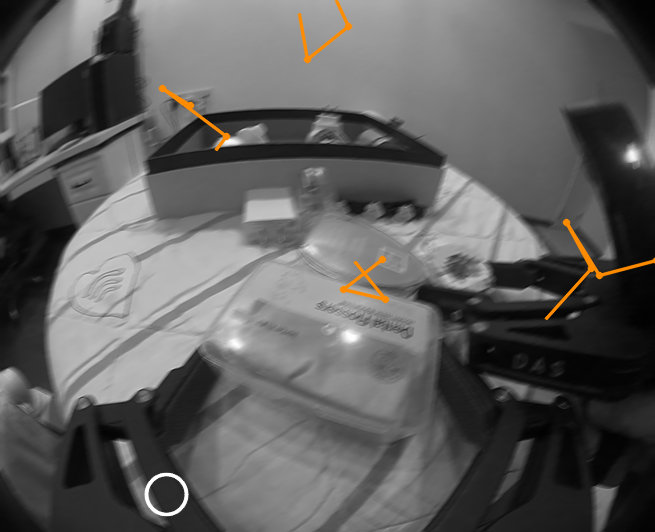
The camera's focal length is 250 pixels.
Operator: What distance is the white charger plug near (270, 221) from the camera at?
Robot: Estimated at 6.7 inches.
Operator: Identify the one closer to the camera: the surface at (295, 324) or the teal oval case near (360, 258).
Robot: That would be the surface at (295, 324).
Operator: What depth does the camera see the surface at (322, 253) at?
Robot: 5.1 inches.
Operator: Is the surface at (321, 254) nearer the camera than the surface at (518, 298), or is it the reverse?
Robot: That would be the surface at (321, 254).
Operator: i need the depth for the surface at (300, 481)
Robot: 2.8 inches.
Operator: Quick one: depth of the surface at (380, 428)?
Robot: It's about 2.8 inches away.
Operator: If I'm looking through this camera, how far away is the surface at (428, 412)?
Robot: About 3.0 inches from the camera.
